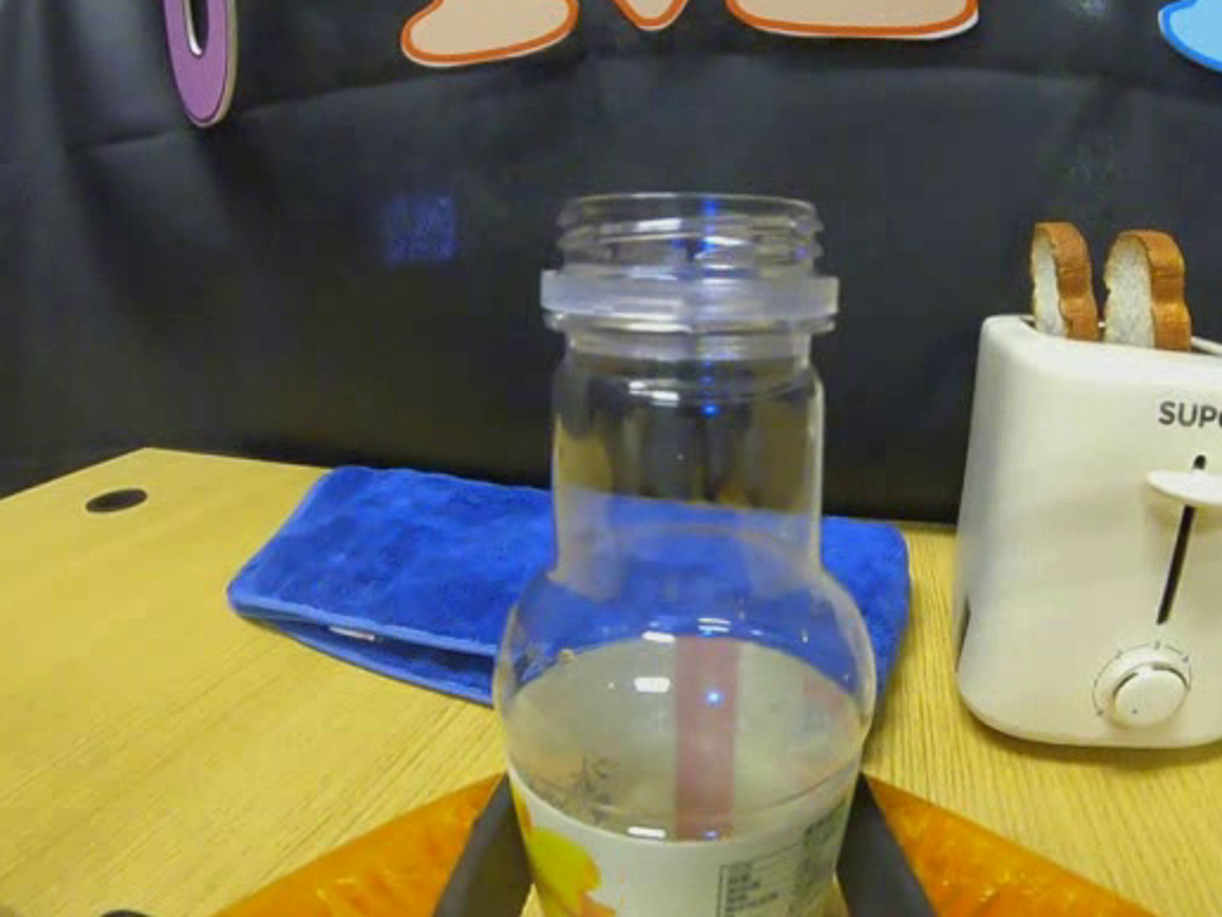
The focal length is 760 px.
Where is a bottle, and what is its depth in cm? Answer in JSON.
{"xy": [680, 657], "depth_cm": 8.9}
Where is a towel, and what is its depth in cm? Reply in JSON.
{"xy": [406, 550], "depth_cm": 36.5}
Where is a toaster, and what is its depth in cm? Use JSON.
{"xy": [1142, 444], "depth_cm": 20.3}
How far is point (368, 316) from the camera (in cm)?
50.6
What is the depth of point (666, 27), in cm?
37.7
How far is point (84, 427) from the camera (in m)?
0.55
